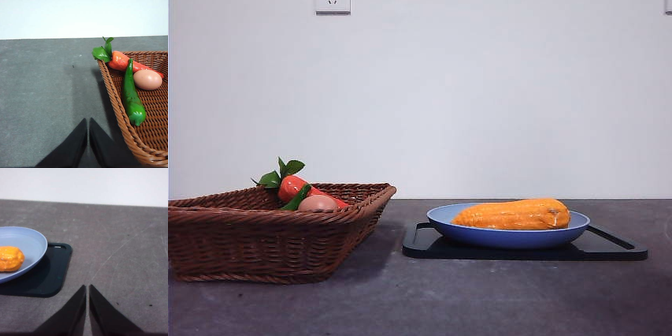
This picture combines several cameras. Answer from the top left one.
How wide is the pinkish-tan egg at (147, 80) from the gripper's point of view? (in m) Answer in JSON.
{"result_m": 0.058}

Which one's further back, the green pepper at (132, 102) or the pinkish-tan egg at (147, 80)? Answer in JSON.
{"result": "pinkish-tan egg"}

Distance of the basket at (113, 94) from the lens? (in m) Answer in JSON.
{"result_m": 0.255}

